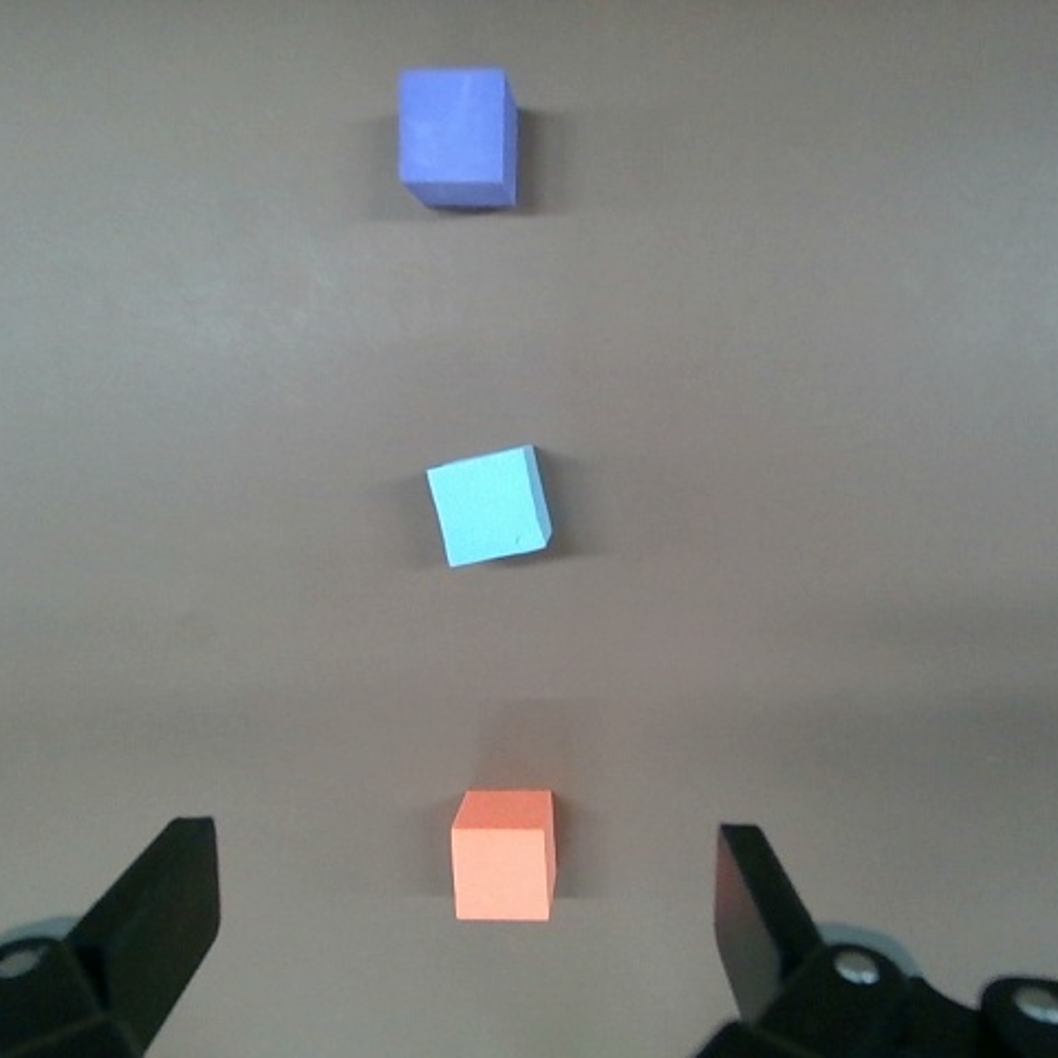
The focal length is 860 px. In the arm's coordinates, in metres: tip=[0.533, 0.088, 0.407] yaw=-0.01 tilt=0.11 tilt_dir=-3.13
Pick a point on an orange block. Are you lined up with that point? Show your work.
Orange block: pixel (505, 836)
Where the gripper would land: (576, 549)
Offset right in the image: about -0.043 m
Offset up in the image: about -0.178 m
Image right, in the arm's axes = (cos(yaw), sin(yaw)) = (cos(-0.01), sin(-0.01)) = (1.000, -0.010)
Image up, in the arm's axes = (-sin(yaw), cos(yaw)) = (0.010, 1.000)
Move = offset right * image right + offset up * image up = -0.043 * (1.000, -0.010) + (-0.178) * (0.010, 1.000) = (-0.045, -0.178) m
Goal = tip + move = (0.533, 0.088) + (-0.045, -0.178) = (0.488, -0.090) m
Length of the move = sqrt((-0.045)^2 + (-0.178)^2) = 0.184 m
Lined up (within 0.02 m)? 0.184 >= 0.02, so no
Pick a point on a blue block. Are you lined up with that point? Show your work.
Blue block: pixel (455, 111)
Where the gripper would land: (576, 549)
Offset right in the image: about -0.064 m
Offset up in the image: about 0.256 m
Image right, in the arm's axes = (cos(yaw), sin(yaw)) = (cos(-0.01), sin(-0.01)) = (1.000, -0.010)
Image up, in the arm's axes = (-sin(yaw), cos(yaw)) = (0.010, 1.000)
Move = offset right * image right + offset up * image up = -0.064 * (1.000, -0.010) + 0.256 * (0.010, 1.000) = (-0.061, 0.257) m
Goal = tip + move = (0.533, 0.088) + (-0.061, 0.257) = (0.472, 0.345) m
Length of the move = sqrt((-0.061)^2 + 0.257^2) = 0.264 m
Lined up (within 0.02 m)? 0.264 >= 0.02, so no
